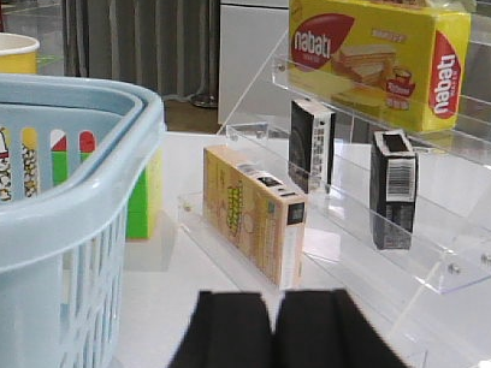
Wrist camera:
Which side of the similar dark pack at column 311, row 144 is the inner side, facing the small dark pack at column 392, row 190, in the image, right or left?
right
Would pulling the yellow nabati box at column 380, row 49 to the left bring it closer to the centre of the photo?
yes
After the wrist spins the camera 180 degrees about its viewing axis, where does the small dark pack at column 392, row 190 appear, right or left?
left
